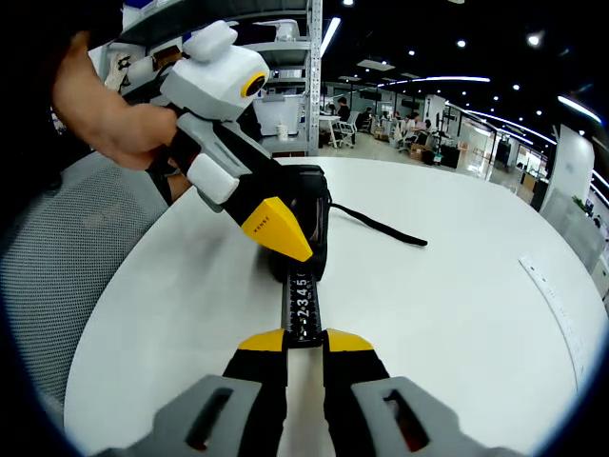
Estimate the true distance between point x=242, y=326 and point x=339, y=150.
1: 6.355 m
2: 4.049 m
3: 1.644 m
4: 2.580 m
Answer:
2
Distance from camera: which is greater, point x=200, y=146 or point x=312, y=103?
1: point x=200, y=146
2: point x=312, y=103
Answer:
2
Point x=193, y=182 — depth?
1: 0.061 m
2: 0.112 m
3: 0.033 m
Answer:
2
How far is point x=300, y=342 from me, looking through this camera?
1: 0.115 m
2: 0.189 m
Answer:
1
